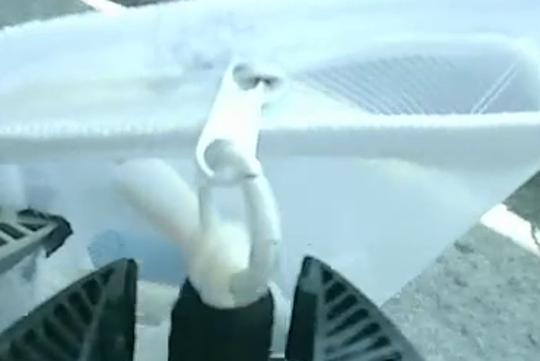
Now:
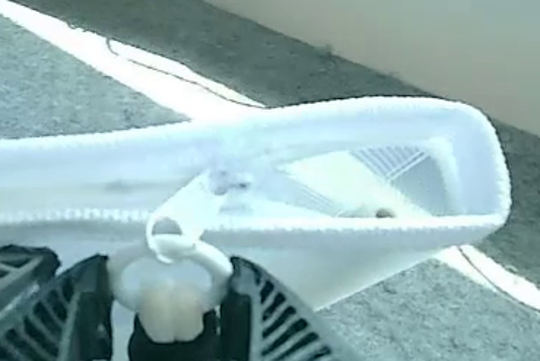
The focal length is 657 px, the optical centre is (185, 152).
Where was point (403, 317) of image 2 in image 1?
[475, 311]
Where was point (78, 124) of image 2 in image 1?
hidden
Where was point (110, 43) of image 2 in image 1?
hidden
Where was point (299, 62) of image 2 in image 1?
hidden
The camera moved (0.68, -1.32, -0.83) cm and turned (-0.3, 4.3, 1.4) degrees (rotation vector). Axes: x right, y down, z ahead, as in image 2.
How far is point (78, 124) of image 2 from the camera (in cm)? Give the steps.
In image 1: hidden, so can't triangulate
Depth ≈ 44.8 cm
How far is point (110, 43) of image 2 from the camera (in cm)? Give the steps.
In image 1: hidden, so can't triangulate
Depth ≈ 53.1 cm
